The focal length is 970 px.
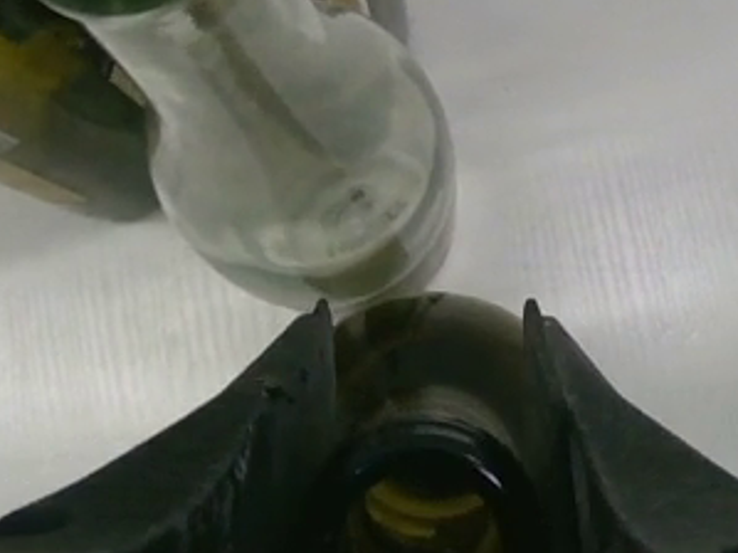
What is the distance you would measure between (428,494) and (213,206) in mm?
129

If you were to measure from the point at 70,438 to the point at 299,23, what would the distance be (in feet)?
0.95

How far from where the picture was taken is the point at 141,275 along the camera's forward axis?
1.358 ft

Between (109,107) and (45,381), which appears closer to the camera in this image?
(109,107)

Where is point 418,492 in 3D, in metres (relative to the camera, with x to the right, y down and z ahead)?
(0.006, 0.025, 0.113)

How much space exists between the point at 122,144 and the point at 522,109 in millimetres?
167

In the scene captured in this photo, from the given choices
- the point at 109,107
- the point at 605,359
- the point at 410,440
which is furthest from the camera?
the point at 605,359

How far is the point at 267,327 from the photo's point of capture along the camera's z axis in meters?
0.41

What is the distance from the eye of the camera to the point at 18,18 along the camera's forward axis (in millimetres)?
243

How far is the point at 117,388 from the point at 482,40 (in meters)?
0.21

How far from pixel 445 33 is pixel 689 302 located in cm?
15.4

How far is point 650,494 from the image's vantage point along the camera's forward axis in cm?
8.0

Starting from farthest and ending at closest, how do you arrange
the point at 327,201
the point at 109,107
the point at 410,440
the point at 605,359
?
the point at 605,359 > the point at 109,107 > the point at 327,201 > the point at 410,440

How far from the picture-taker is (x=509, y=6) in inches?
16.18

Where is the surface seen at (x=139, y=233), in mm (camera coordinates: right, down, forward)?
(-95, -19, 416)

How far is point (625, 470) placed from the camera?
0.285 feet

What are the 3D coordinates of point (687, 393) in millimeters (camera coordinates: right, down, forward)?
(130, 48, 388)

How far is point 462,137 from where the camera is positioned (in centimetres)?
40.7

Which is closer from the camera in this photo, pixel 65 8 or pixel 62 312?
pixel 65 8

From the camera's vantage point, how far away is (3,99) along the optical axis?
259 millimetres

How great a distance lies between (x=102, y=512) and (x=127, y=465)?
0.50 inches

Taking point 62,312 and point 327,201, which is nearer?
point 327,201

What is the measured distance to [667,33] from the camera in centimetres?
40.4
